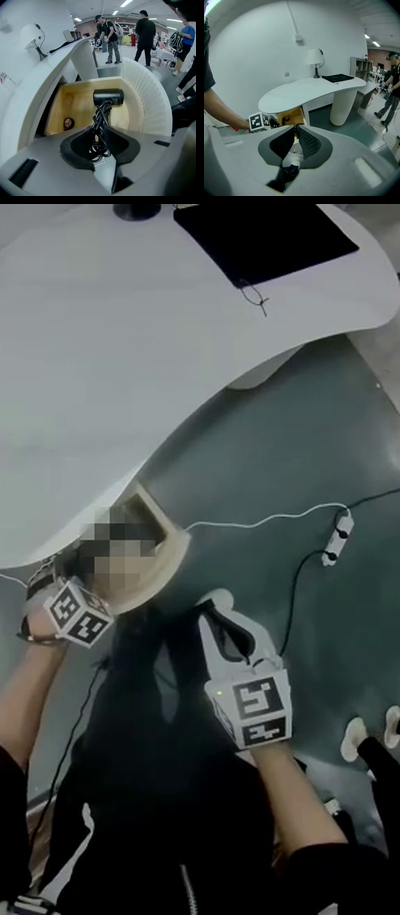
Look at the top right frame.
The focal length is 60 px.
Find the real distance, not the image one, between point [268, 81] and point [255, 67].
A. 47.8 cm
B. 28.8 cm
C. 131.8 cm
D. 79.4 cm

B

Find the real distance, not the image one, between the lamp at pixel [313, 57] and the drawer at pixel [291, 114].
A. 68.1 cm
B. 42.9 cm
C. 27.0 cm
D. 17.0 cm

A

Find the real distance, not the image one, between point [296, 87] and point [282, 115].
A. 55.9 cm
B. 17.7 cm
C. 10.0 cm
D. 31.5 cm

D

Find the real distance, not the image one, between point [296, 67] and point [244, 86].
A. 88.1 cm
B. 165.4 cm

A

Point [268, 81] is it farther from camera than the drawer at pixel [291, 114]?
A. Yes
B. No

A

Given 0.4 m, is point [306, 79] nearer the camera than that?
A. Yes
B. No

B

